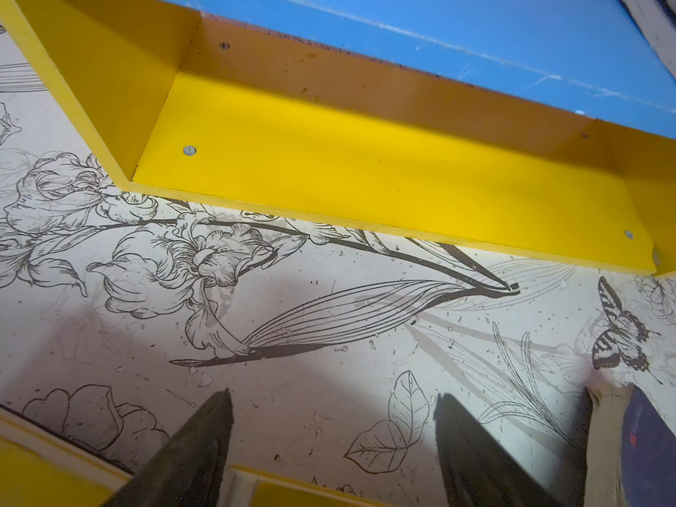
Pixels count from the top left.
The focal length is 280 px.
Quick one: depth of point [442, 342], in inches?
8.6 in
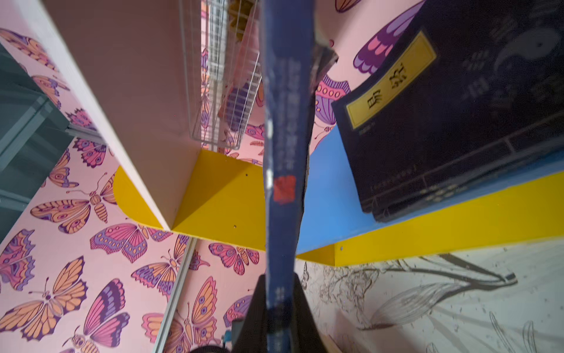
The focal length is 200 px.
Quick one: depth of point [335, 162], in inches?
13.7 in
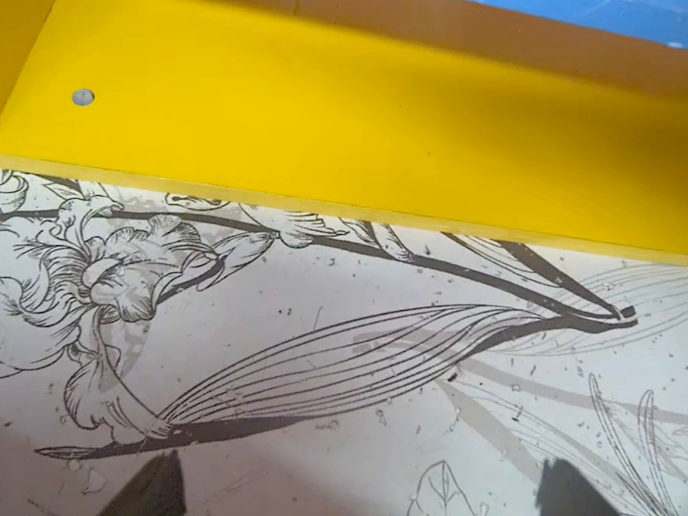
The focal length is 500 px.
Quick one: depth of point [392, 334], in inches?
9.3 in
